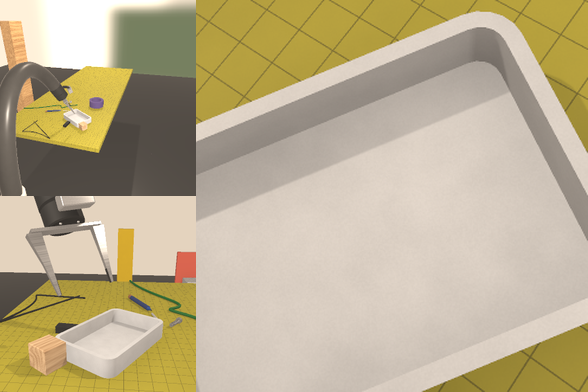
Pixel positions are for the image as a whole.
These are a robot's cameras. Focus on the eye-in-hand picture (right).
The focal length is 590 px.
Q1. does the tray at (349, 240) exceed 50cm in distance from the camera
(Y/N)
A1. N

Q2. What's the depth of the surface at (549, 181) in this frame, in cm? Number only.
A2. 22.8

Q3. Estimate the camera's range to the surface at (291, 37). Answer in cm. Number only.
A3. 26.1

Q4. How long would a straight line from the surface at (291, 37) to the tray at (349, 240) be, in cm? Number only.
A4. 9.7

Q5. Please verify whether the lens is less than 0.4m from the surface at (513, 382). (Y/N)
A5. Y

